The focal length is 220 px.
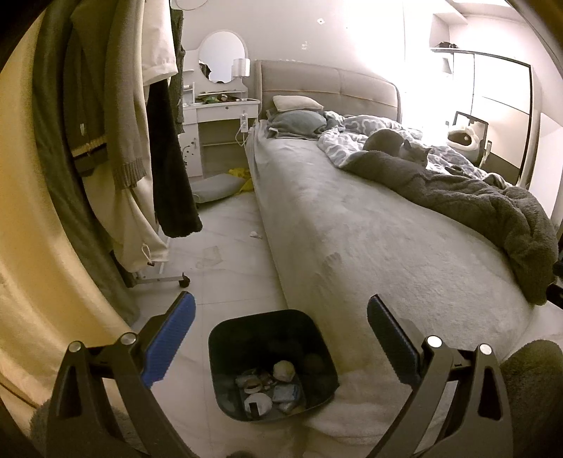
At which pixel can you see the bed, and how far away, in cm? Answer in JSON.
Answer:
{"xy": [352, 229], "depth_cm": 42.5}

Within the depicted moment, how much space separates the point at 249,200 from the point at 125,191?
41.81 inches

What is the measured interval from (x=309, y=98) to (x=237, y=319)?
5.302 ft

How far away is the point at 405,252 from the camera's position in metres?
0.354

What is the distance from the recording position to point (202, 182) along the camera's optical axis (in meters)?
1.446

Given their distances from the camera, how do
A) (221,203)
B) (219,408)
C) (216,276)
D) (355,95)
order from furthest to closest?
(355,95) → (221,203) → (216,276) → (219,408)

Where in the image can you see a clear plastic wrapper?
[210, 256]

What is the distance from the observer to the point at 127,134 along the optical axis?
0.958ft

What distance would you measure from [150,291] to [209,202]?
0.818 metres

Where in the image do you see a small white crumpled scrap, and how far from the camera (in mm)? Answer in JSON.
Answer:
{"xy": [253, 234], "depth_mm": 1140}

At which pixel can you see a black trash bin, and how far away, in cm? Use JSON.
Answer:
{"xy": [225, 334], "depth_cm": 41.1}

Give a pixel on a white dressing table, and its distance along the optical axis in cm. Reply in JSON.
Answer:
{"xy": [218, 105], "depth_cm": 138.5}

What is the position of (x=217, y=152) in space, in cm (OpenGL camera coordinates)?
(-54.5, 70.6, -176.0)

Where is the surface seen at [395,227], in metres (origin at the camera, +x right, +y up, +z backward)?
(0.252, 0.011, -0.423)

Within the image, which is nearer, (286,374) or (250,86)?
(286,374)

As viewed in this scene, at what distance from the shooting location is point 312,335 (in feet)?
1.374

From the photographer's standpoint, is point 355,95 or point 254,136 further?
point 355,95

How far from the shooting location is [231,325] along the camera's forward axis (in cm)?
41.3

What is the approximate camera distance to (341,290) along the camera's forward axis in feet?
1.118

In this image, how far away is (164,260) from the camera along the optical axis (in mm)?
548

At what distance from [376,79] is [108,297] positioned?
8.440ft

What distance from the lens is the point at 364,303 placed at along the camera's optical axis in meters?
0.292
